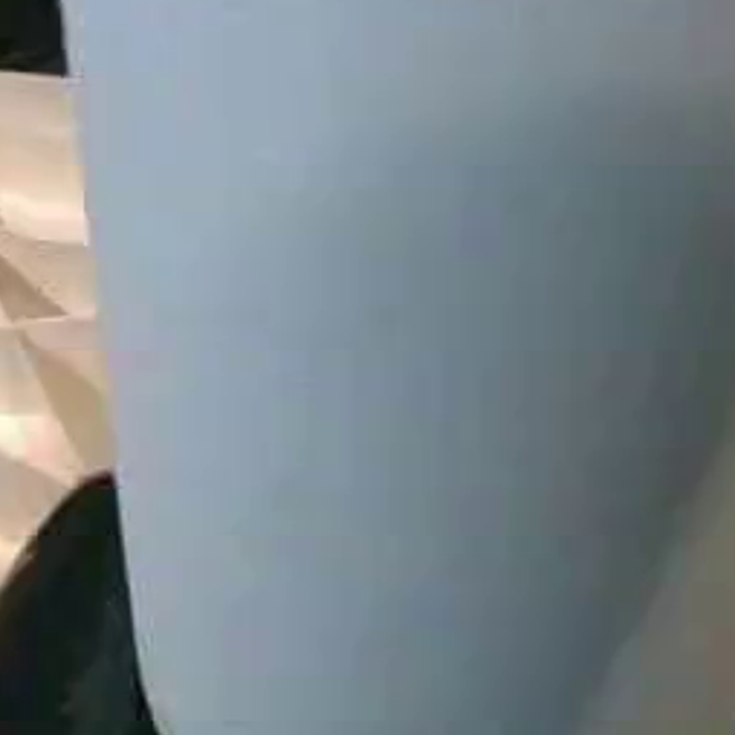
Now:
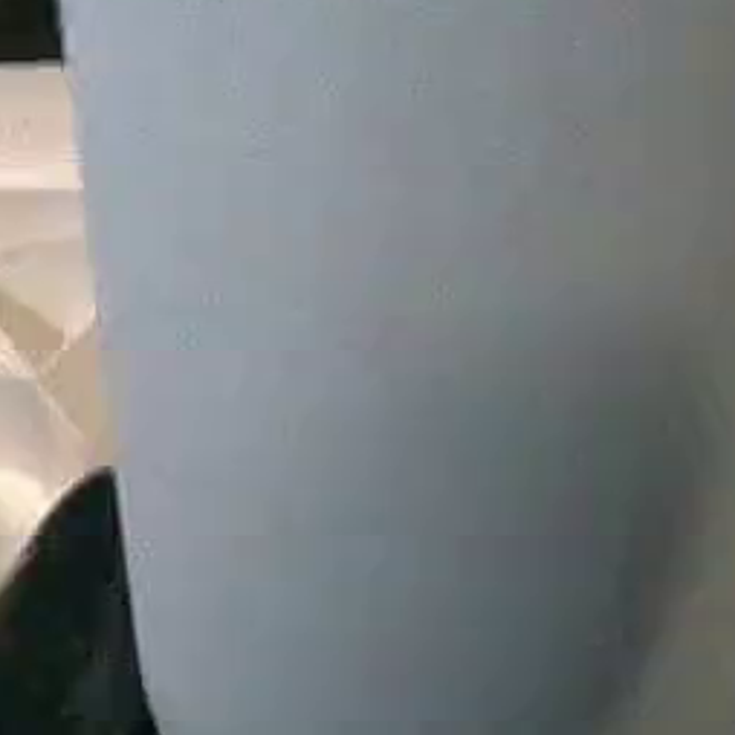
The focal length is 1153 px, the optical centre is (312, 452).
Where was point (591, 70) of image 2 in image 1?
out of view
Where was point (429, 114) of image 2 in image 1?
out of view
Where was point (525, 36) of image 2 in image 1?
out of view
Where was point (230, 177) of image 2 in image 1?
out of view
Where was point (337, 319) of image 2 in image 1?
out of view
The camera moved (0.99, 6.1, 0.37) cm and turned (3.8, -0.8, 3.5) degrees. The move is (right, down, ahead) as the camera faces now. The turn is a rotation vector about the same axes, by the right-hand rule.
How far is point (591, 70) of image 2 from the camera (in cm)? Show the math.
Match in image 1: out of view, so can't triangulate
Estimated depth ≈ 4.1 cm
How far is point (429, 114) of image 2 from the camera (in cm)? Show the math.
Match in image 1: out of view, so can't triangulate
Estimated depth ≈ 4.3 cm
